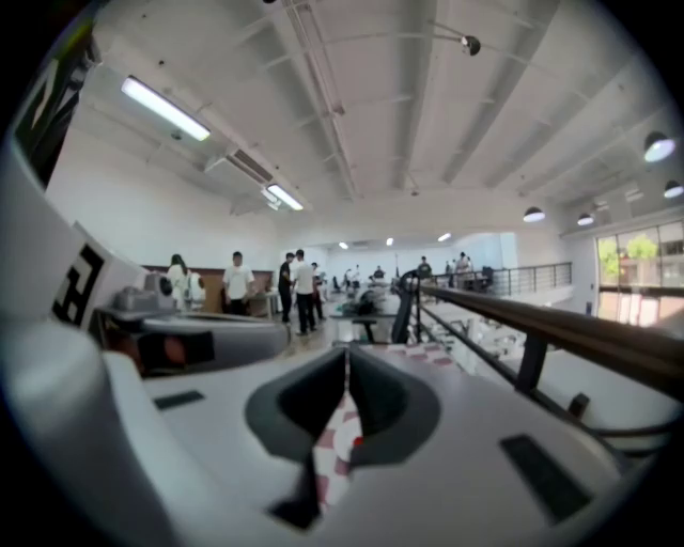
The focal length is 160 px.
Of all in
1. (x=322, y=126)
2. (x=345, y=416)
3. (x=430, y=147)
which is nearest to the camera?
(x=345, y=416)

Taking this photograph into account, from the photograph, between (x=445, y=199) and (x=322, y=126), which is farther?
(x=445, y=199)

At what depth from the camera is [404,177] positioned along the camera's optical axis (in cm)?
353.1

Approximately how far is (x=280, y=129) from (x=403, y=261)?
476.7cm

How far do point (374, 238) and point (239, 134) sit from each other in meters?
3.897

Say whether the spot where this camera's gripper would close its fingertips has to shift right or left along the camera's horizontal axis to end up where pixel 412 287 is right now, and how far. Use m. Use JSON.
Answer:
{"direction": "right", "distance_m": 0.443}

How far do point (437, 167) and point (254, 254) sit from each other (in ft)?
17.529

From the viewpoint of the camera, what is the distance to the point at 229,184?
218.4cm

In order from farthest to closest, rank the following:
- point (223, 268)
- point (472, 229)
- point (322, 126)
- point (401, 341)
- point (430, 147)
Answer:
point (472, 229) > point (223, 268) > point (430, 147) > point (322, 126) > point (401, 341)

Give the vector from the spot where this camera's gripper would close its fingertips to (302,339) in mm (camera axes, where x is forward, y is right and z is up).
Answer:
(2863, -835, -1332)

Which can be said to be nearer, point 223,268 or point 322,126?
point 322,126

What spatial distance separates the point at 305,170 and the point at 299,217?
195.5 cm

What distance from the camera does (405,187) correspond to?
3.968 meters

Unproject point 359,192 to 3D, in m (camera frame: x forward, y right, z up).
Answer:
(4.252, 0.393, 2.146)

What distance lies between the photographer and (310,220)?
15.940 feet

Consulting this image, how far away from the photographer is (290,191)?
3421mm

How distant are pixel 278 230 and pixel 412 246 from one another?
177.83 inches

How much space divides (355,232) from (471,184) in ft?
12.358

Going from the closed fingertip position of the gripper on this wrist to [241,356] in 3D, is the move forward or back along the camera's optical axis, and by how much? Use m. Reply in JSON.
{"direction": "back", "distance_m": 0.021}

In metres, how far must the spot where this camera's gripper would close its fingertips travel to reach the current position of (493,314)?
0.610

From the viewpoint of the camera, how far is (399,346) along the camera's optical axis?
0.796m

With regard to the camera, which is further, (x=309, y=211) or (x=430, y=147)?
(x=309, y=211)

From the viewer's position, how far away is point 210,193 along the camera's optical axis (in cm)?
274.2

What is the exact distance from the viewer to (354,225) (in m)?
4.596

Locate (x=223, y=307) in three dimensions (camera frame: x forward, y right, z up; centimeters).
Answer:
(307.7, -274.9, -86.0)

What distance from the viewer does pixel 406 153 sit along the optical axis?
2.788 m

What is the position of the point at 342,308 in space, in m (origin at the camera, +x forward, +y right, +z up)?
(1.734, -0.034, -0.430)
